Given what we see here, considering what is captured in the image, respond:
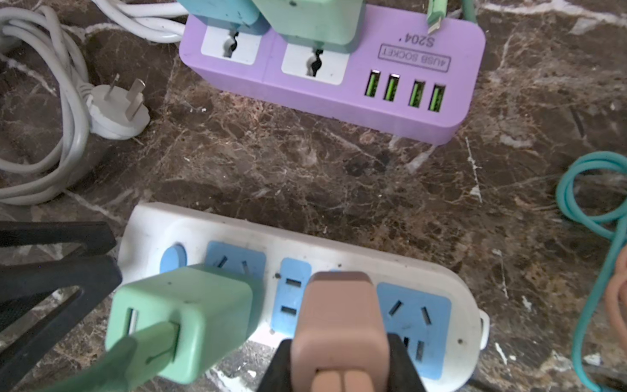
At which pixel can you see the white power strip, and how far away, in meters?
(459, 289), 0.123 meters

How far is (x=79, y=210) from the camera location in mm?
219

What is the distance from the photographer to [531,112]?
0.465 ft

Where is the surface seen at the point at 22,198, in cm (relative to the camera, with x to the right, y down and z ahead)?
(-20.2, 0.1, 22.2)

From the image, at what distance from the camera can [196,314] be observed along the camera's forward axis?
0.105 metres

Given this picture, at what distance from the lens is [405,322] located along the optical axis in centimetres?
12.7

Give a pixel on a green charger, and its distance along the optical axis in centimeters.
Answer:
[185,320], 10.5 centimeters

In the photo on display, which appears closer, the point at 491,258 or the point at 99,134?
the point at 491,258

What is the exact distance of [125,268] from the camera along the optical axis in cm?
16.9

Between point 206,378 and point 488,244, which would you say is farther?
point 206,378

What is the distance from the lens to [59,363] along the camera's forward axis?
21.6 cm

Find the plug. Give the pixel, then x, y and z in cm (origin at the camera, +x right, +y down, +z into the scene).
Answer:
(339, 302), at (0.8, 3.0, 8.6)

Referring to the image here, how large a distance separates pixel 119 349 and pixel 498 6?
221 millimetres

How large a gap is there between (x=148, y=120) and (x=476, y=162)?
20.7 centimetres

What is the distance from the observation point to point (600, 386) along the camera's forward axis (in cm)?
12.0

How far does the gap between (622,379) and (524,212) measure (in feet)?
0.276

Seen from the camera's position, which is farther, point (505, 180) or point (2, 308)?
point (2, 308)

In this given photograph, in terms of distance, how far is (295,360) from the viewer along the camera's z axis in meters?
0.074

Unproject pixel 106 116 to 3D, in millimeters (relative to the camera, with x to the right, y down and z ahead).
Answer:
(-120, -44, 180)
